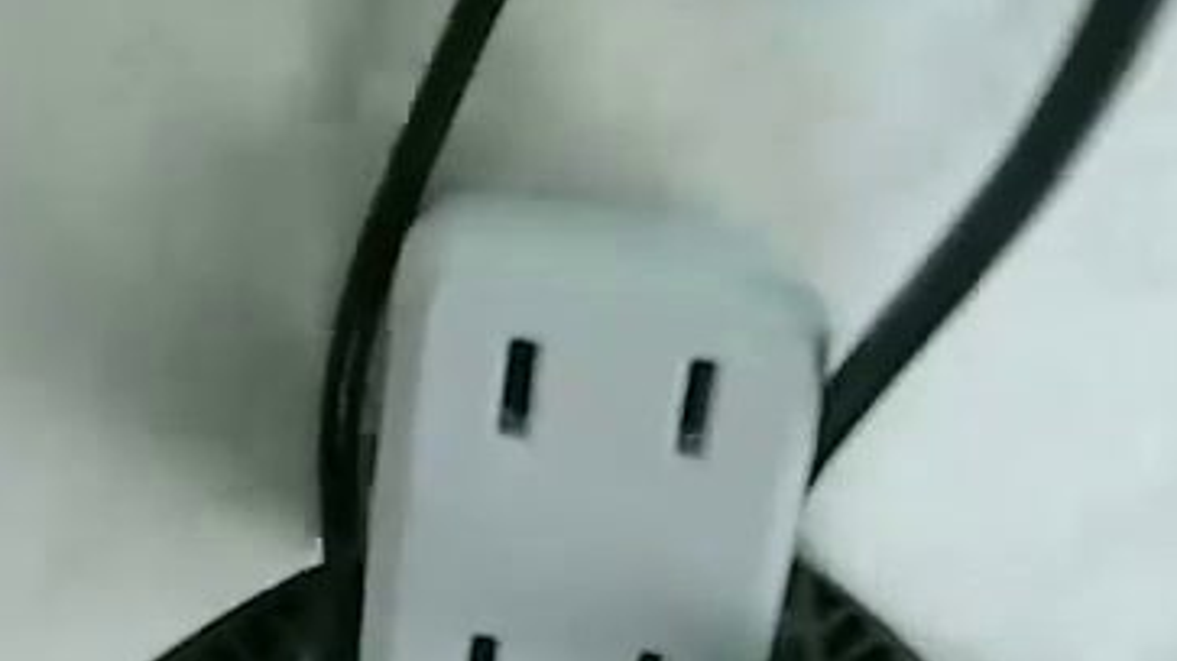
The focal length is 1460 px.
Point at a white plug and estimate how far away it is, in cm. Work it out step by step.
Location: (601, 400)
Endpoints: (370, 537), (783, 579)
Apparent span = sqrt((783 - 370)^2 + (579 - 537)^2) = 415 px
True span ≈ 3.1 cm
Depth = focal length * true span / apparent span = 1460 * 3.1 / 415 = 10.9 cm
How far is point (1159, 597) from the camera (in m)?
0.140
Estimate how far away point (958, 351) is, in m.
0.129
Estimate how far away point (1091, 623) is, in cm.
14.0
